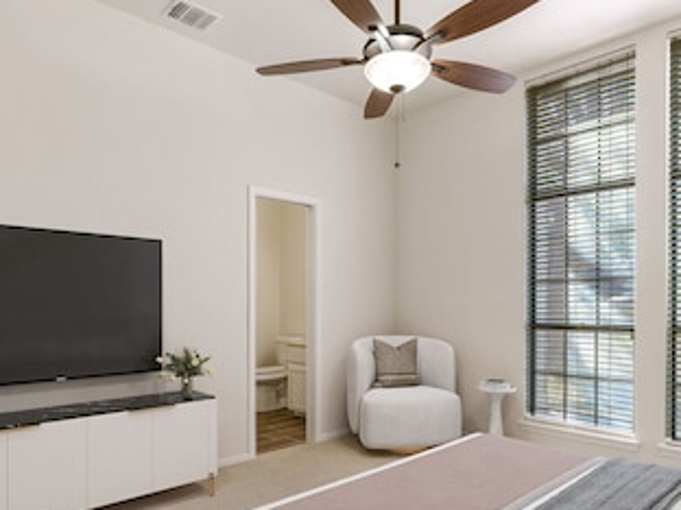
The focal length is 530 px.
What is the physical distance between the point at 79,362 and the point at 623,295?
12.4 feet

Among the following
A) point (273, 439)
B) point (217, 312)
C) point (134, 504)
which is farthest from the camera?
point (273, 439)

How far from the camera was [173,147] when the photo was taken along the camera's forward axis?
12.9 feet

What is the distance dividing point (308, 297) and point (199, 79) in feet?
6.48

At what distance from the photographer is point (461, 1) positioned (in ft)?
11.5

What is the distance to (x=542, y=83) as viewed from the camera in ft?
14.7

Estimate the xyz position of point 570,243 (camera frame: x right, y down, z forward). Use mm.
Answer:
(1829, -70, 4221)

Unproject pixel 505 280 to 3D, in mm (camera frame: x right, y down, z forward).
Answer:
(1420, 242, 4553)

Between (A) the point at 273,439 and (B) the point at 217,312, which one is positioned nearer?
(B) the point at 217,312

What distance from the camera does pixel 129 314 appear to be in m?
3.53

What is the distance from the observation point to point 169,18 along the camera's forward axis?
3798mm

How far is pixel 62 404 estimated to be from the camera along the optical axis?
3227 mm

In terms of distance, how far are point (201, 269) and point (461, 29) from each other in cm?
249

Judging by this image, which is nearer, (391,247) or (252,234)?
(252,234)

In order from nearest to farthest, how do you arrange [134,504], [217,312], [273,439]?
1. [134,504]
2. [217,312]
3. [273,439]

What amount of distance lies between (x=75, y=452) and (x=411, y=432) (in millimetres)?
2524

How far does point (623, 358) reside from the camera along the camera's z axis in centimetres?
386

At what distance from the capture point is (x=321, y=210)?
4.87 meters

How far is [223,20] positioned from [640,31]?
2.90 m

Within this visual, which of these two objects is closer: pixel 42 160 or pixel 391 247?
pixel 42 160

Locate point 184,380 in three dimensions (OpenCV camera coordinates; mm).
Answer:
(-1049, 865, 3543)

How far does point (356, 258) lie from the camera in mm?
5124

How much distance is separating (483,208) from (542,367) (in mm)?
1465
